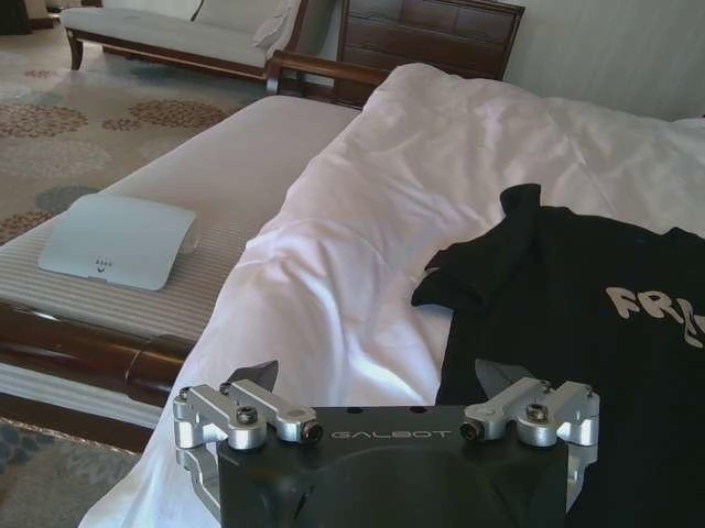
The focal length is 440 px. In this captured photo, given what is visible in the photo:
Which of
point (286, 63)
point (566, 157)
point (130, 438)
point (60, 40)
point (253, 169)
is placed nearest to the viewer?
point (130, 438)

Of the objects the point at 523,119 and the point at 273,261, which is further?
the point at 523,119

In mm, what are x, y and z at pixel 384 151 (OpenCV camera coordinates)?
(50, -192, 704)

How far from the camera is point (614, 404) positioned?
349 millimetres

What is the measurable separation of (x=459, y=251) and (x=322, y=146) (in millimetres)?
873

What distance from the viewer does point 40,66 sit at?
305.9 centimetres

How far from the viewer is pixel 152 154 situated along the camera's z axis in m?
2.15

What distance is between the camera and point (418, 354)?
0.38m

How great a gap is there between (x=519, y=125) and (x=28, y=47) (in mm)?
4051

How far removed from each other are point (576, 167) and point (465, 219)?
15.03 inches

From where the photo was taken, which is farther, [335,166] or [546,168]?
[546,168]

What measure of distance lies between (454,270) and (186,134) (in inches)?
93.27

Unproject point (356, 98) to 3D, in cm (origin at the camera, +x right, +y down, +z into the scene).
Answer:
(1.5, -122.7, 310.1)

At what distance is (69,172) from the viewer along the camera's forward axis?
74.38 inches

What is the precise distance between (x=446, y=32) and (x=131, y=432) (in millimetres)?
3013

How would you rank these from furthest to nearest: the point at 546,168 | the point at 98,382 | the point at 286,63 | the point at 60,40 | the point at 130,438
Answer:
the point at 60,40 > the point at 286,63 > the point at 546,168 > the point at 130,438 > the point at 98,382

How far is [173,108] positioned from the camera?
9.081 ft

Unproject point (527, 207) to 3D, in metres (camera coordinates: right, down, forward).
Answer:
(0.216, -0.078, 0.541)

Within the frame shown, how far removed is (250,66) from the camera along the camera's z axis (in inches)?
114.37

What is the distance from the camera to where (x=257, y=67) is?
9.519ft

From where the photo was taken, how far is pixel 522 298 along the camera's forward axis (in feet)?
1.44

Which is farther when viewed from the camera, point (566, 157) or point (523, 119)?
point (523, 119)

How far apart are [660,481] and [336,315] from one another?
267 mm
